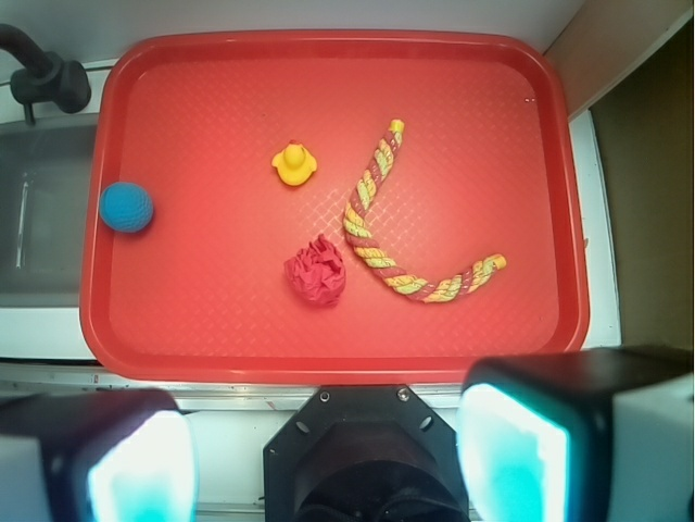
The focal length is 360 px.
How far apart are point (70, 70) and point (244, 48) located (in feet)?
0.524

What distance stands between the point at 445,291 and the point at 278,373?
14.2 centimetres

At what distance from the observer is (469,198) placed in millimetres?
294

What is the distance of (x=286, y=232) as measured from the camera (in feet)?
0.956

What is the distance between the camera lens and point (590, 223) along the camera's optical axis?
0.297 metres

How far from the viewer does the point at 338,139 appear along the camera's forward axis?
0.299 metres

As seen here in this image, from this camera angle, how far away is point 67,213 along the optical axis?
31.6 cm

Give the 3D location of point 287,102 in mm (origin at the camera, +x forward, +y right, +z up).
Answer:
(303, -37, 140)

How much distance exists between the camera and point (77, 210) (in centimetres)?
31.5

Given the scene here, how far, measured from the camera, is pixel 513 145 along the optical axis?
299mm

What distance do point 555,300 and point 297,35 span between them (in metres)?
0.310

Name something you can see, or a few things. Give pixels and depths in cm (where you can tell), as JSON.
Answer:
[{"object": "red tray", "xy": [326, 358], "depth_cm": 28.0}, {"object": "crinkled red ball", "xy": [316, 272], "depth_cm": 25.8}, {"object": "yellow duck", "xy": [293, 164], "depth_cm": 28.4}, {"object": "blue ball", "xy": [127, 207], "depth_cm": 27.2}, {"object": "dark faucet", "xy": [45, 76], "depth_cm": 28.2}, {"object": "multicoloured rope", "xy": [356, 223]}]

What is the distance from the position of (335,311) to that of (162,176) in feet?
0.604

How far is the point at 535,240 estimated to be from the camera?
0.290m

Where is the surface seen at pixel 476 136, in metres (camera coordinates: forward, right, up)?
(0.300, 0.124, 0.110)
